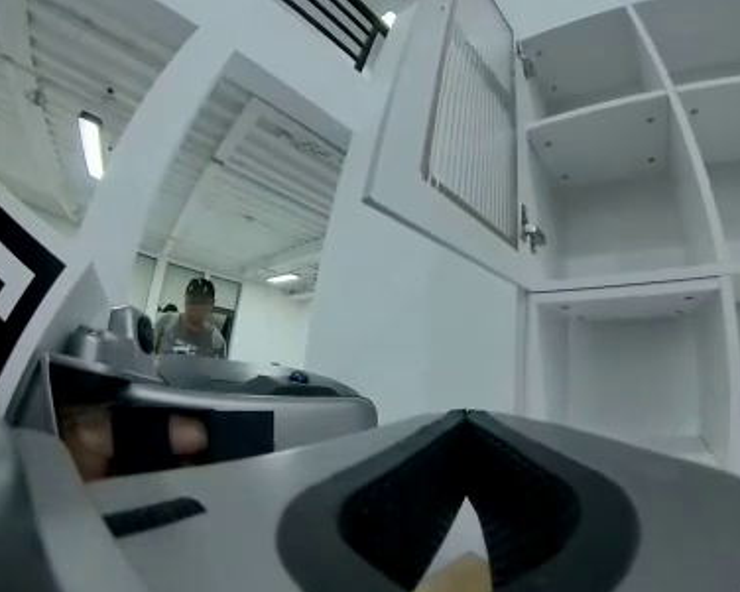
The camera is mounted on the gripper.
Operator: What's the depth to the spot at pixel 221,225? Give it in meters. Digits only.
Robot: 4.31
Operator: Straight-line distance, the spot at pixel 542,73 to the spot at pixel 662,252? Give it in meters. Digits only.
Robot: 0.56
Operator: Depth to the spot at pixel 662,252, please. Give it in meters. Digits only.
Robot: 0.40
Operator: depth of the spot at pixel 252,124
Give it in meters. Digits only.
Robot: 1.93
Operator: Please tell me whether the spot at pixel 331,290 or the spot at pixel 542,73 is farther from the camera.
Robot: spot at pixel 331,290
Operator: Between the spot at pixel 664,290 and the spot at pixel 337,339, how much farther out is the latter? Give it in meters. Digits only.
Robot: 1.01
